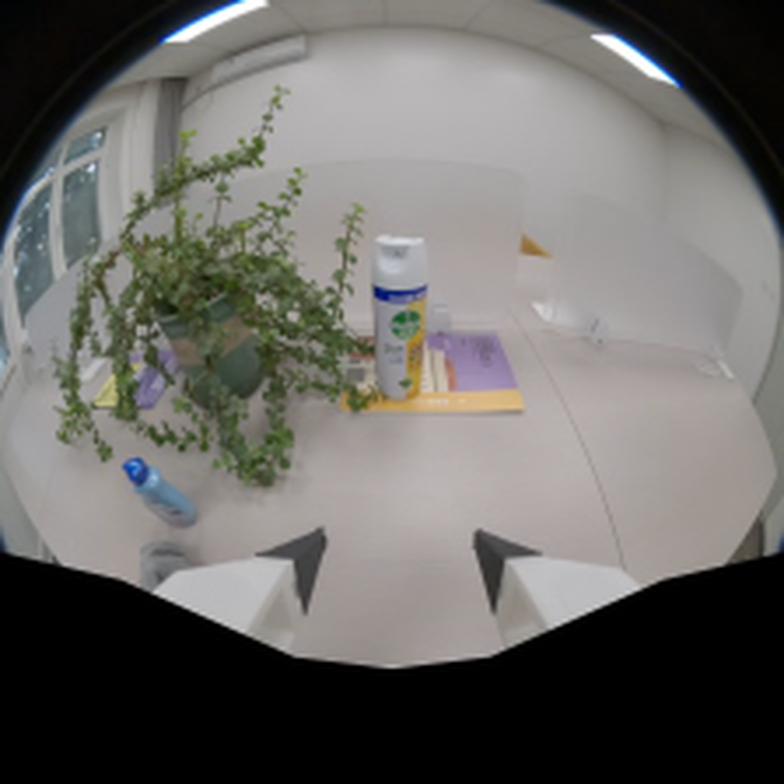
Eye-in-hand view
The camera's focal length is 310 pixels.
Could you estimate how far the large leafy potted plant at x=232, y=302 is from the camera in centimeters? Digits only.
34
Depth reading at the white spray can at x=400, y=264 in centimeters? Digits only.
30
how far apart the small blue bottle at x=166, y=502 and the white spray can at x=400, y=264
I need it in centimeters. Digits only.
35
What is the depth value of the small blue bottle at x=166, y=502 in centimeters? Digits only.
24
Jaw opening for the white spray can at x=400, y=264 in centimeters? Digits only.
5
